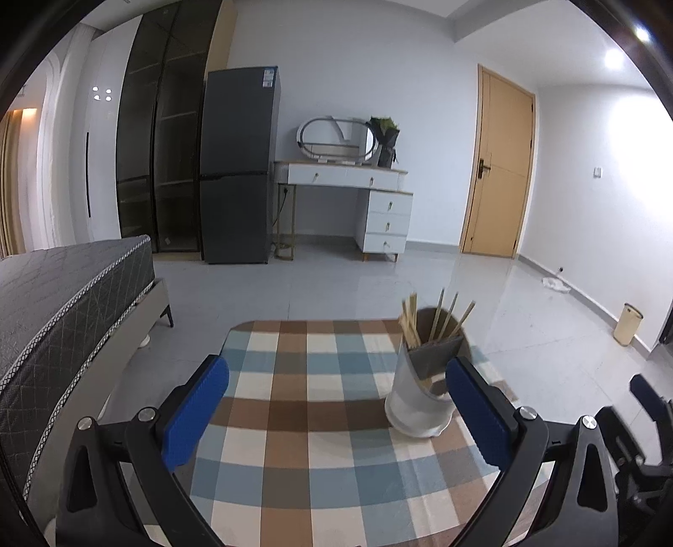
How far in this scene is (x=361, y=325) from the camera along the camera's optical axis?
2.051 feet

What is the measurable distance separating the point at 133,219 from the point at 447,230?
290.8cm

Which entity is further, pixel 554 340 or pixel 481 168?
pixel 481 168

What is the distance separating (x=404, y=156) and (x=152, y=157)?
2.096 meters

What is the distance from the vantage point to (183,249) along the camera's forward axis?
5.742 feet

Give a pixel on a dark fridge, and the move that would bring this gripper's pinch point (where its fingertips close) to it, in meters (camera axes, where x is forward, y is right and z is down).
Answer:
(238, 168), offset (1.341, -0.629, -0.799)

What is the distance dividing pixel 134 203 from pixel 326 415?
6.868 ft

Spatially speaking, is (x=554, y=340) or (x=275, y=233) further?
(x=275, y=233)

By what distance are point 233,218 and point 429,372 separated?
1620 millimetres

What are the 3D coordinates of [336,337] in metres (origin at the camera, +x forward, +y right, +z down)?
(0.572, 0.001, 0.112)

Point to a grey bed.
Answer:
(63, 303)

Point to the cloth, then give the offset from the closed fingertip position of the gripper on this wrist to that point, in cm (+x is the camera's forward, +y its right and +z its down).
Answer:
(303, 421), offset (23.7, -5.0, 17.6)

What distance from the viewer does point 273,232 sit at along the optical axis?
2158 millimetres

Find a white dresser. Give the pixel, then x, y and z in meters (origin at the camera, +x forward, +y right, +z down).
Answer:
(388, 215), at (1.829, 0.383, -0.524)

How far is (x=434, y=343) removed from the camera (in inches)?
13.23

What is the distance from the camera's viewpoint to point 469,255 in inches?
99.04

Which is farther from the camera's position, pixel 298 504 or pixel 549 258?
pixel 549 258

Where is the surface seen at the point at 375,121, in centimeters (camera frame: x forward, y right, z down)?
(176.9, 32.0, -133.1)

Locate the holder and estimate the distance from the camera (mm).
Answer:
[421,391], 298 mm

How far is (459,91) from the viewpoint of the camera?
178.2cm

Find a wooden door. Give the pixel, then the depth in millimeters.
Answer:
[501,168], 2185 millimeters

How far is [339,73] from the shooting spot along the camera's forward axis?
65.22 inches

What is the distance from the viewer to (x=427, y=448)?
0.325 metres
